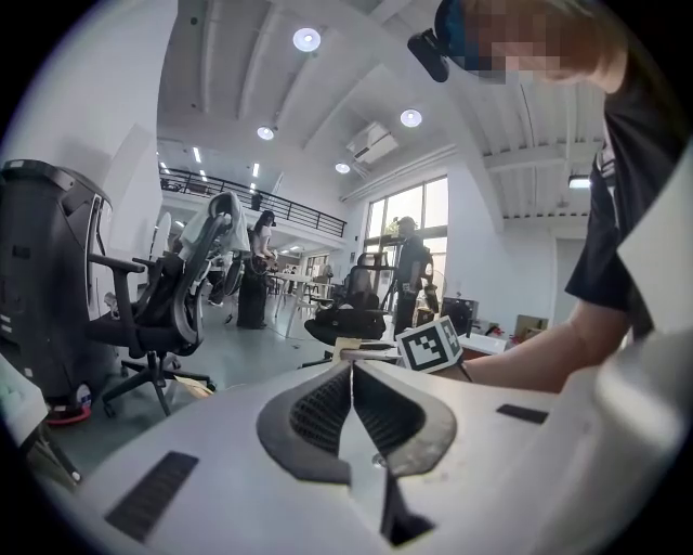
Which is farther out, the spot at pixel (237, 340) or the spot at pixel (390, 210)?

spot at pixel (390, 210)

Which is farther out, the spot at pixel (452, 202) or the spot at pixel (332, 182)?

spot at pixel (332, 182)

Which is farther out, the spot at pixel (282, 134) or the spot at pixel (472, 244)?

spot at pixel (282, 134)

Let me know the depth of the spot at pixel (387, 191). I need it in metres. No need to be exact. Number only.

5.5

Calculate the distance from the spot at pixel (452, 202) to the spot at pixel (237, 340). I need it in metres. No need to be exact. Number only.

4.9

